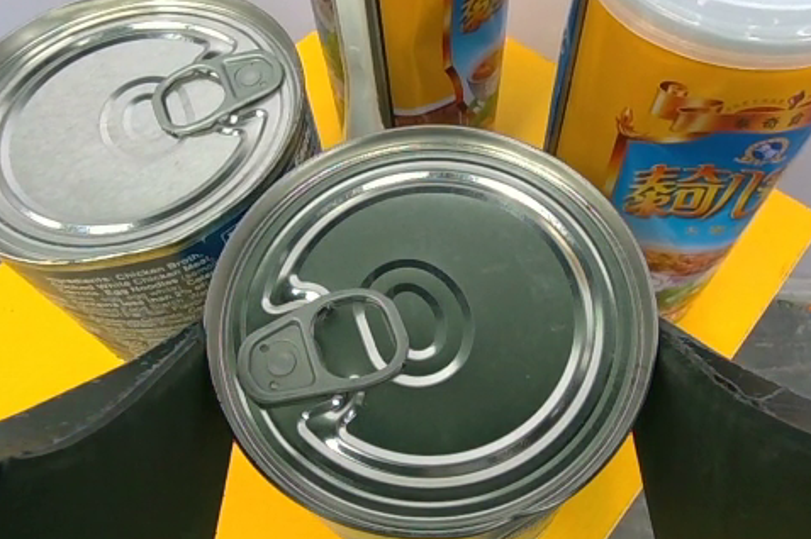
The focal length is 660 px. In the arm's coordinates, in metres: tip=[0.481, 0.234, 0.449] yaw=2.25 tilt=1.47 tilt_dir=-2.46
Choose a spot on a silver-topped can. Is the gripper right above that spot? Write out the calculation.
Silver-topped can: at (106, 146)
Spot straight below the gripper: (434, 329)
Error right in the image ~ -0.074 m
Error up in the image ~ 0.035 m
Image right, in the arm's axes = (cos(yaw), sin(yaw)) = (cos(2.25), sin(2.25)) = (-0.628, 0.778)
Image up, in the arm's axes = (-sin(yaw), cos(yaw)) = (-0.778, -0.628)
Move = error right * image right + error up * image up = -0.074 * (-0.628, 0.778) + 0.035 * (-0.778, -0.628) = (0.019, -0.080) m
Target = tip + move = (0.481, 0.234) + (0.019, -0.080) = (0.500, 0.154) m
Length of the move = sqrt(0.019**2 + (-0.080)**2) = 0.082 m
Lined up (within 0.02 m)? 0.082 >= 0.02, so no
